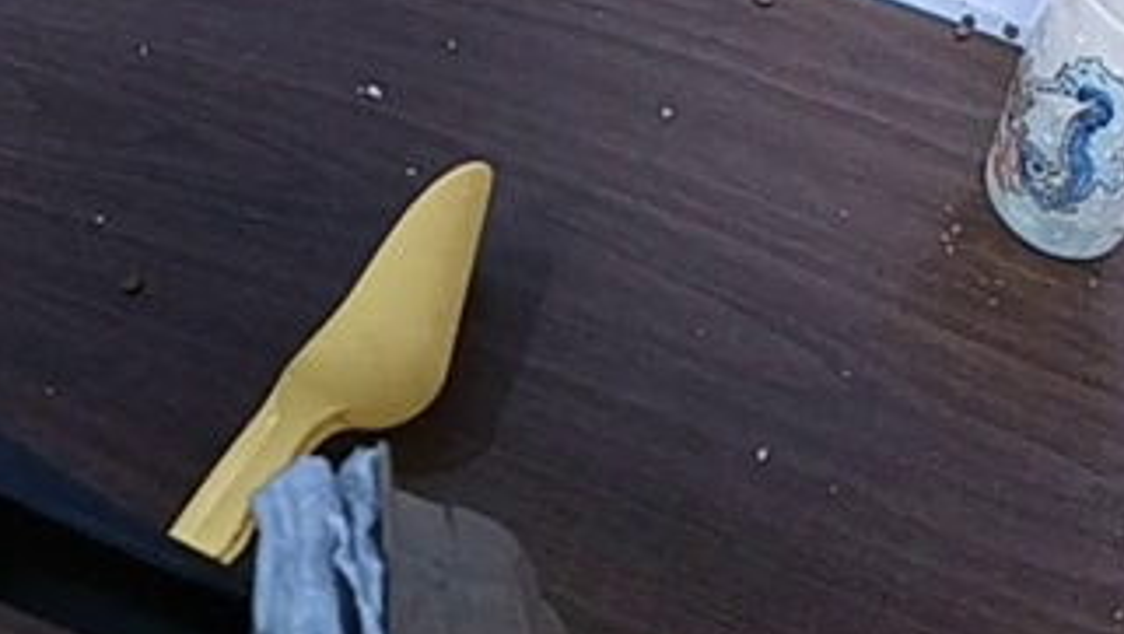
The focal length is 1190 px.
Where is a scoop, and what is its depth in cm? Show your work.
Location: (372, 369)
Edges: (313, 338), (413, 414)
Apparent span = √((413 - 313)² + (414 - 338)²) = 126 px
Real span ≈ 4.8 cm
Depth = focal length · real span / apparent span = 1190 · 4.8 / 126 = 45.3 cm
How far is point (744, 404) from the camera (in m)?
0.46
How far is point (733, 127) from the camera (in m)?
0.53
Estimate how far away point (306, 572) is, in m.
0.11
